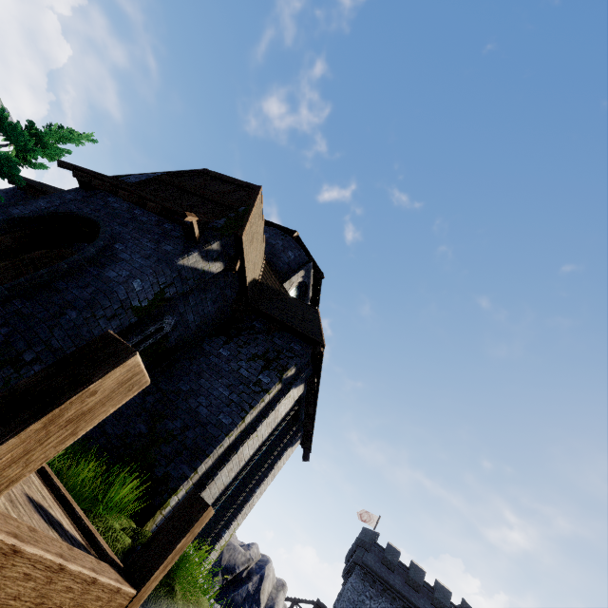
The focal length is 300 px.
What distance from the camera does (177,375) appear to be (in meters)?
8.50

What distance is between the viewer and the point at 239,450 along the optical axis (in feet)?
25.3

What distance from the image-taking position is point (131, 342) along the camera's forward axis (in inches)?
292

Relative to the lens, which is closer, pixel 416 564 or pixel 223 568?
pixel 223 568

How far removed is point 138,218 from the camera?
9.04m

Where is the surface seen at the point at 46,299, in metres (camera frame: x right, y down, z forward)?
(-5.21, -0.09, 6.14)

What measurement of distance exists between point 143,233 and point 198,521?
7270 mm

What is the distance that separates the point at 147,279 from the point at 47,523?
4984 mm

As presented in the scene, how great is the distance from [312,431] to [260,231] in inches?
325

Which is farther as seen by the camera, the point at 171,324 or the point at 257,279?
the point at 257,279

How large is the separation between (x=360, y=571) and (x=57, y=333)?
37.1 metres

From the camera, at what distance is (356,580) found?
29.6 m

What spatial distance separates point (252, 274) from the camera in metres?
10.5

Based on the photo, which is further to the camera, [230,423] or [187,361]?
[187,361]

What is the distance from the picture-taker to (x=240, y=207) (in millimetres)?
9836

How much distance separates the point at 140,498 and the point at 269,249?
1071 cm

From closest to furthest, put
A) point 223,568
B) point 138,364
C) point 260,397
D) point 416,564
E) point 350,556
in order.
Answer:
point 138,364 < point 260,397 < point 223,568 < point 416,564 < point 350,556

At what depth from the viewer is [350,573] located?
109 feet

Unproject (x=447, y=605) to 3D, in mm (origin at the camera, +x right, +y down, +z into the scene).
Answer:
(13190, 27642, 27859)

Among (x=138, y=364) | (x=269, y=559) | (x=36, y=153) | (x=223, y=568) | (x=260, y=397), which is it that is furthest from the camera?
(x=36, y=153)

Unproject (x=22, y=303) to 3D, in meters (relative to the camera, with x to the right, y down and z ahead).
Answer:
(-5.65, -0.01, 6.10)

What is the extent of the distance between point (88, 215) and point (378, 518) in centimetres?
4463

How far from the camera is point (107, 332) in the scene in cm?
205
